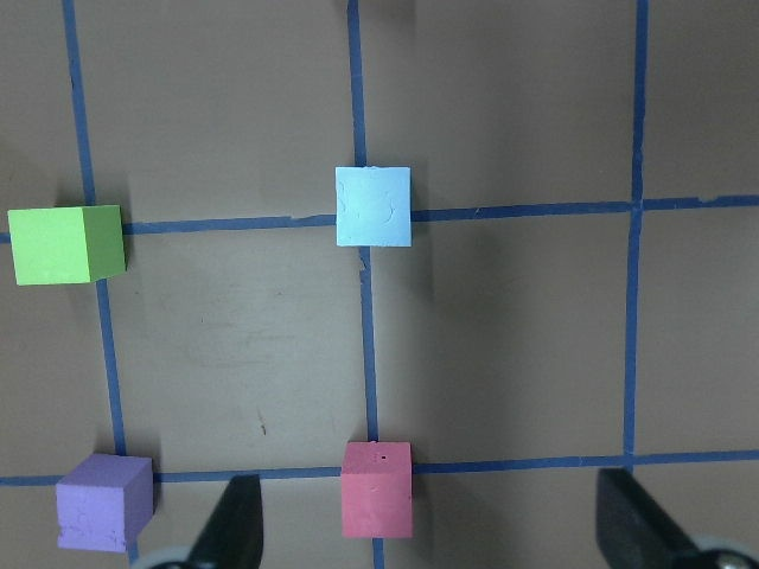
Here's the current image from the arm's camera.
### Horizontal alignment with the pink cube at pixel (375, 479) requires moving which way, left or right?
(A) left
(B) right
(A) left

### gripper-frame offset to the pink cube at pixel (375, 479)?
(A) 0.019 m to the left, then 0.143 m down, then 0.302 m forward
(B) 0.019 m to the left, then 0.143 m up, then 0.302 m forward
(A) 0.019 m to the left, then 0.143 m down, then 0.302 m forward

